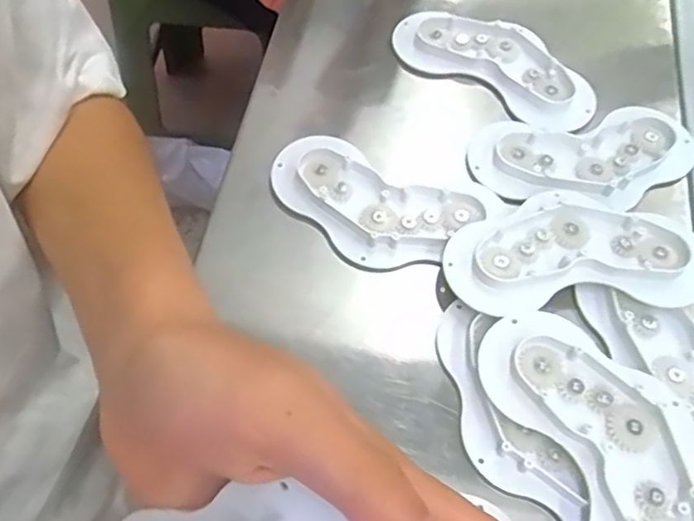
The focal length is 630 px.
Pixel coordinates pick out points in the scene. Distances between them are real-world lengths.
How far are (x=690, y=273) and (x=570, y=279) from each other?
0.209 ft

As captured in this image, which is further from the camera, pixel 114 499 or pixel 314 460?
pixel 114 499

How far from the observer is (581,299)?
0.368 meters

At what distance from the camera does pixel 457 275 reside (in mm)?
363

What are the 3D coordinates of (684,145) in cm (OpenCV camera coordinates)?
(22.4, -7.6, 42.9)

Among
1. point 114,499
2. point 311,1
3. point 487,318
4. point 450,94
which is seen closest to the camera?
point 487,318

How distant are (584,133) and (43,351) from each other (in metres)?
0.359

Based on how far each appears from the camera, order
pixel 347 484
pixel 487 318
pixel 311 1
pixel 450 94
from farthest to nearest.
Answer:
1. pixel 311 1
2. pixel 450 94
3. pixel 487 318
4. pixel 347 484

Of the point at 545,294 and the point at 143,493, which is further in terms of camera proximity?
the point at 545,294

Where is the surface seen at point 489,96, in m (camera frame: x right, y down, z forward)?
(0.099, -0.114, 0.444)

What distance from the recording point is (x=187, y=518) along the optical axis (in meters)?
0.190

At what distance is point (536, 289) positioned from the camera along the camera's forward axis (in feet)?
1.151

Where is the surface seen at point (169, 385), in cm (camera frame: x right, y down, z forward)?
(-4.7, 3.3, 16.5)

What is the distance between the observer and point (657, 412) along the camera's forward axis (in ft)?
1.030

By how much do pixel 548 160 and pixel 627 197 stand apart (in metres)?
0.054

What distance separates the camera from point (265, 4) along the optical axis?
0.780m

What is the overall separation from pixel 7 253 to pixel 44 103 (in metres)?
0.075

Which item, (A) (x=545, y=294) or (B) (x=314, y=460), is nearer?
(B) (x=314, y=460)

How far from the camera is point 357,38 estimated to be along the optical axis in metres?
0.486

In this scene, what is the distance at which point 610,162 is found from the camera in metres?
0.415

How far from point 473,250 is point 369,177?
0.266ft

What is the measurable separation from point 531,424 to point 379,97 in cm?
24.2

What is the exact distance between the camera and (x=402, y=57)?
46.2 cm
